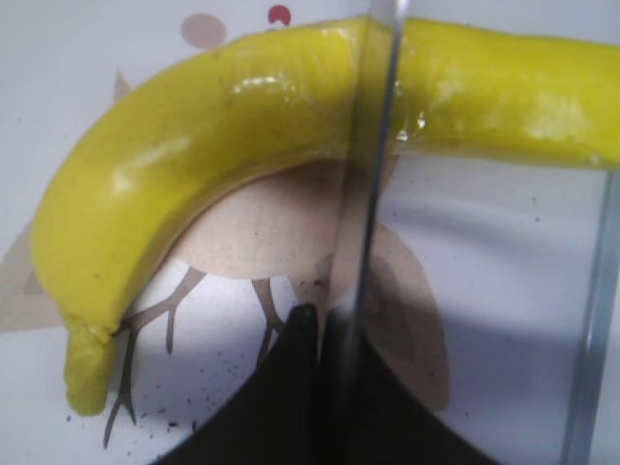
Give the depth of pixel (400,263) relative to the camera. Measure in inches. About 5.4 in
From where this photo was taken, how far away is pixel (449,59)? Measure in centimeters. About 10.4 cm
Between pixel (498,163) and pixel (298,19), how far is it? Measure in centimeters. About 7.2 cm
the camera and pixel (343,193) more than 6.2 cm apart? Yes
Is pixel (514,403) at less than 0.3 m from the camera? Yes
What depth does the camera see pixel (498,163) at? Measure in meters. About 0.139 m
